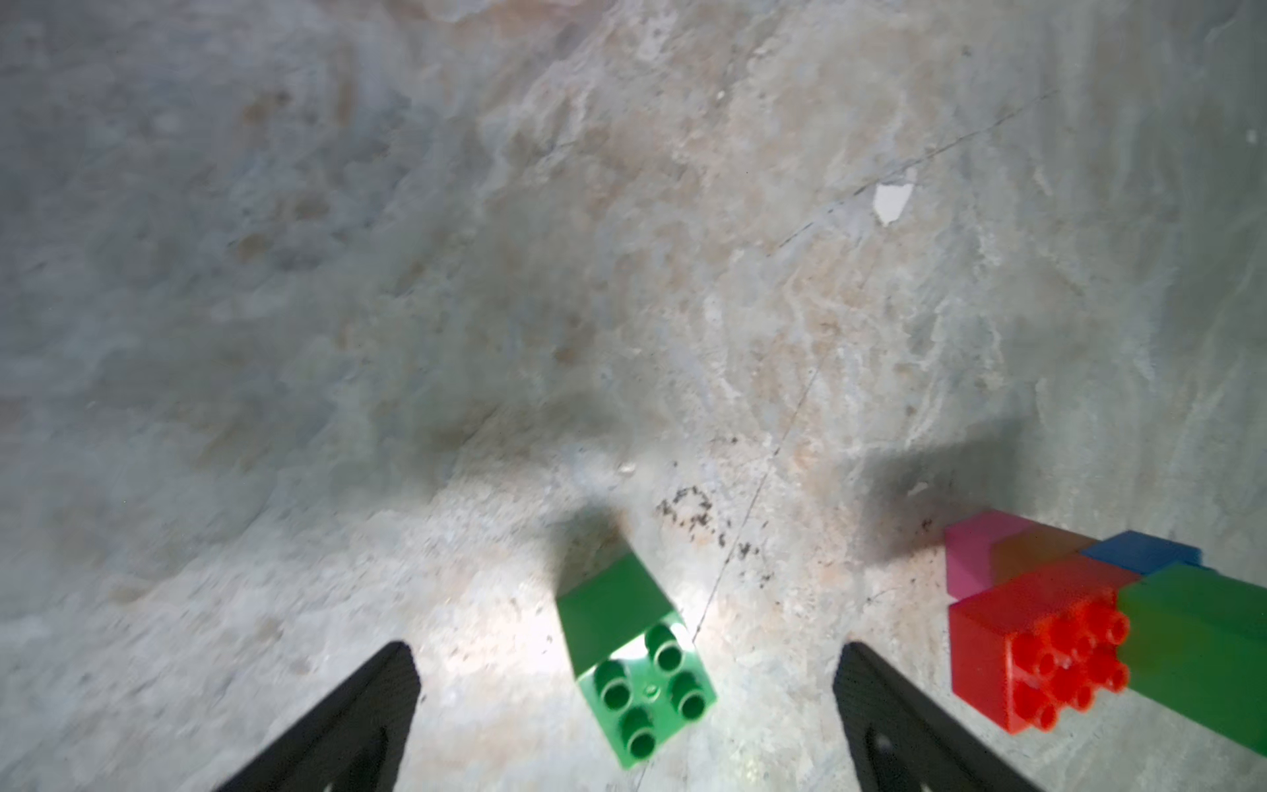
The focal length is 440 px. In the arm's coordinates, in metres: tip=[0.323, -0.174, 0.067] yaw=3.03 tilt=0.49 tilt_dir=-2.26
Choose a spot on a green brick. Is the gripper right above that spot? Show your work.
Green brick: at (644, 683)
Spot straight below the gripper: (576, 548)
Offset right in the picture ≈ 0.012 m
Offset up in the picture ≈ -0.023 m
Picture right, in the arm's axes = (cos(yaw), sin(yaw)) = (cos(3.03), sin(3.03)) = (-0.994, 0.111)
Picture up, in the arm's axes = (-sin(yaw), cos(yaw)) = (-0.111, -0.994)
Move = offset right × picture right + offset up × picture up = 0.012 × (-0.994, 0.111) + (-0.023) × (-0.111, -0.994) = (-0.009, 0.024) m
Target = tip + move = (0.323, -0.174) + (-0.009, 0.024) = (0.314, -0.150) m
Length of the move = √((-0.009)² + 0.024²) = 0.026 m
Lined up (within 0.02 m)? 0.026 ≥ 0.02, so no
